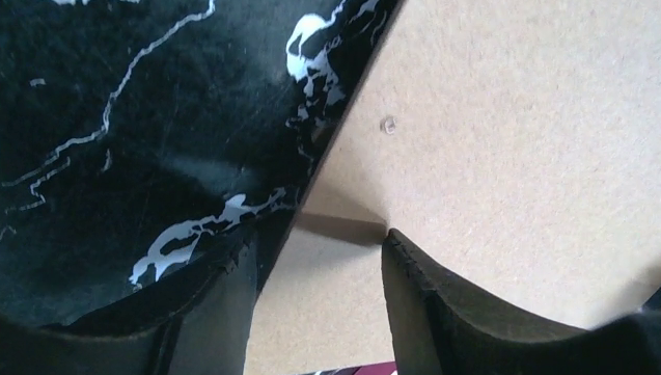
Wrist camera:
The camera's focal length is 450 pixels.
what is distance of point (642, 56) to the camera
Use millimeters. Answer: Approx. 148 millimeters.
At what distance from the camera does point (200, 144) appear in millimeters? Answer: Approx. 112 millimeters.
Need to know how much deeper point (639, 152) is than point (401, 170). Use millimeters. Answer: Approx. 46 millimeters.
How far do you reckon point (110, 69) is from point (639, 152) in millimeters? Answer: Approx. 197 millimeters.
